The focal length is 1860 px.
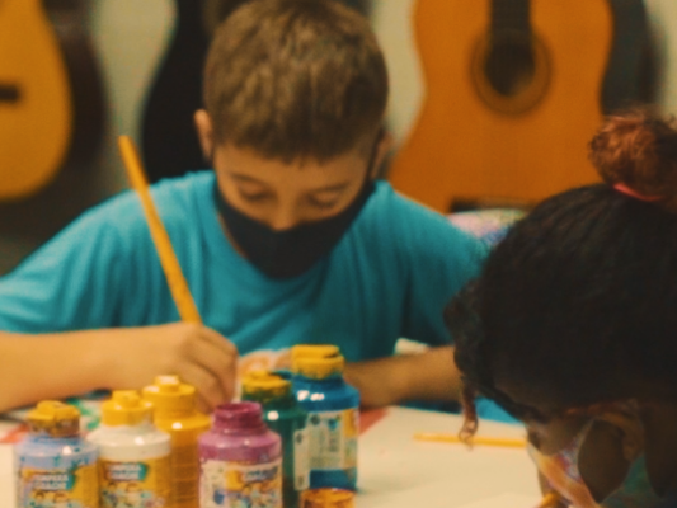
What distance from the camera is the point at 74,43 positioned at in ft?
9.27

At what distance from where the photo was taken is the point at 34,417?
6.38ft

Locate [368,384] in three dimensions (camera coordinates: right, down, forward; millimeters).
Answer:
(42, 190, 2768)

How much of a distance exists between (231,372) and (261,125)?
15.0 inches

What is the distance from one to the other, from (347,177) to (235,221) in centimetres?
18

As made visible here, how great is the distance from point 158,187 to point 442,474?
0.74m

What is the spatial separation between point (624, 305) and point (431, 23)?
92 cm

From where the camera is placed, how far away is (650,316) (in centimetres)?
184

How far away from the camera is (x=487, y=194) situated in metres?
2.68

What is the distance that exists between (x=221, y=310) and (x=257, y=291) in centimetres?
6

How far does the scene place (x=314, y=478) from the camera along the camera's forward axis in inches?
87.1

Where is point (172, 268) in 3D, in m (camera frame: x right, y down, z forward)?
(-0.25, 0.02, 2.82)

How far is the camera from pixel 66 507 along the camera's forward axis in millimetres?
1931

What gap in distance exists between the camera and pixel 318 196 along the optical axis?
2778 mm

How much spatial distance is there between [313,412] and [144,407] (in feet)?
0.92

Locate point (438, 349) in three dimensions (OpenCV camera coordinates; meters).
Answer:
(0.14, 0.14, 2.77)

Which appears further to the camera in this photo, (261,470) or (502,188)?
(502,188)

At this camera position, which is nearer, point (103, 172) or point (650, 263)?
point (650, 263)

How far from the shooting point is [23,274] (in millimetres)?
2875

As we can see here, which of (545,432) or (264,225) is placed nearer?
(545,432)

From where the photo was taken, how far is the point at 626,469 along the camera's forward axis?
1909 mm
